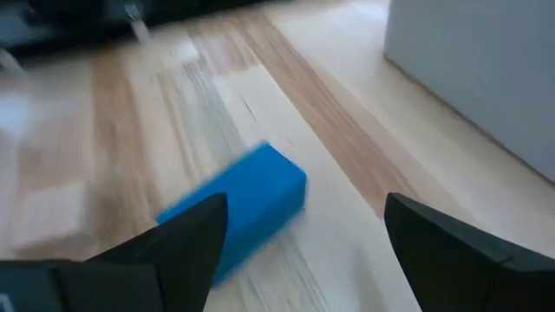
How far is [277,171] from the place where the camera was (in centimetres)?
12.1

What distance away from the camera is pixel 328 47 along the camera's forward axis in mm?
246

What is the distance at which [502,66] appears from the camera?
15.1 cm

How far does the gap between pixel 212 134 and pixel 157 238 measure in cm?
12.0

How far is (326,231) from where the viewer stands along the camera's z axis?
13.7 cm

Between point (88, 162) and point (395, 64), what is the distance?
0.230 meters

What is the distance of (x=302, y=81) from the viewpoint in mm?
215

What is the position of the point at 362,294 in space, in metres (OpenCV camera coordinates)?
(0.034, 0.058, 0.119)

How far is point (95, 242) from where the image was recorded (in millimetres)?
137

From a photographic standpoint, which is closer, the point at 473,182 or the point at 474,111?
the point at 473,182

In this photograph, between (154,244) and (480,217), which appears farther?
(480,217)

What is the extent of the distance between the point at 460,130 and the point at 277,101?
0.397ft

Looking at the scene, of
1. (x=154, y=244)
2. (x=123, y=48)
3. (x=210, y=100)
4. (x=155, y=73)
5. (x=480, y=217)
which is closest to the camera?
(x=154, y=244)

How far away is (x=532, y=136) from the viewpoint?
151mm

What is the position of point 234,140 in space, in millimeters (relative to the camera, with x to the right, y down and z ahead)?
(-29, -11, 178)

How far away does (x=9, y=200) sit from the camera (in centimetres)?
15.4

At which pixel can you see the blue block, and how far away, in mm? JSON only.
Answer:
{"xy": [251, 204], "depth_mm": 111}

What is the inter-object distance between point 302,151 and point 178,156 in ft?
0.246
